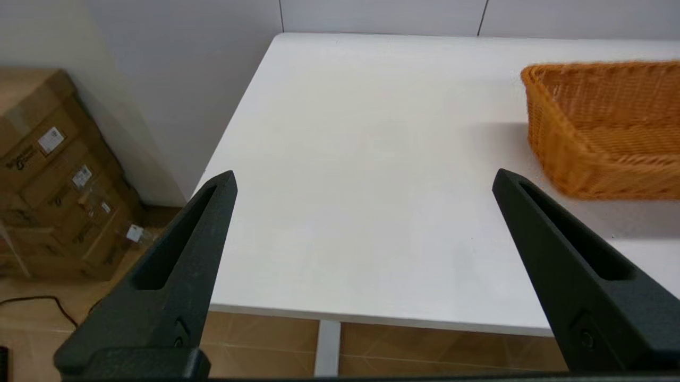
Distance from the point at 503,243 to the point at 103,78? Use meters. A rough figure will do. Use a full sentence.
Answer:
The segment joining the point at 103,78 and the point at 503,243 has a length of 1.03 meters.
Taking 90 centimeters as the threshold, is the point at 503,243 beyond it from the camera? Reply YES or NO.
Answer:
NO
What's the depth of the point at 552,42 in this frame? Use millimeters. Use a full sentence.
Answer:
The distance between the lens and the point at 552,42 is 685 millimeters.
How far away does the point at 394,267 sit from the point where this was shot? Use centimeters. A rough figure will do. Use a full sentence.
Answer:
Seen from the camera, the point at 394,267 lies at a depth of 34 centimeters.
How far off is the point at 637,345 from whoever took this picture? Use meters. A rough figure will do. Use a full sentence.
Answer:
The point at 637,345 has a depth from the camera of 0.06 meters.
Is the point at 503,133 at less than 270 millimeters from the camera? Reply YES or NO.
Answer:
NO
